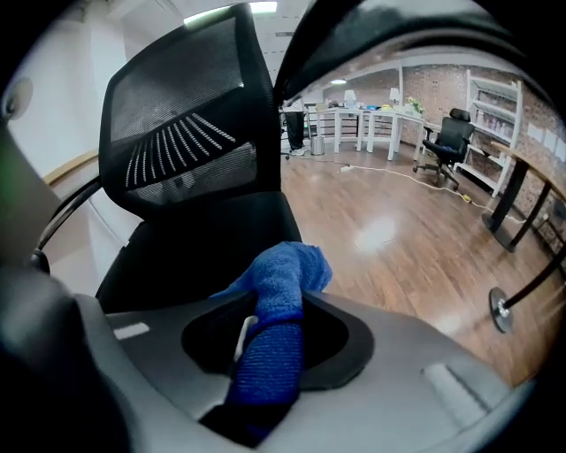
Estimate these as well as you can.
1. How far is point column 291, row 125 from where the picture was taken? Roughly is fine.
2073 mm.
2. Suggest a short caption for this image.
Gripper with blue cloth beside office chair
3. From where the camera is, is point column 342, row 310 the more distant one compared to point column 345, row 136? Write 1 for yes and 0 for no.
0
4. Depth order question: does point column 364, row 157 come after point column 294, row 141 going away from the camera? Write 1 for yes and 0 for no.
0
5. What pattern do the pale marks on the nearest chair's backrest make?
Fanned-out dotted lines
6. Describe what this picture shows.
A gripper holds a blue cloth in front of a black office chair, in a room with a wood-look floor, white desks and shelves in the background.
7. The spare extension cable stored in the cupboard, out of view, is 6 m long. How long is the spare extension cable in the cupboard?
The spare extension cable is 6 m long.
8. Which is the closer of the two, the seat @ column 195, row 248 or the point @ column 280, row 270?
The point @ column 280, row 270.
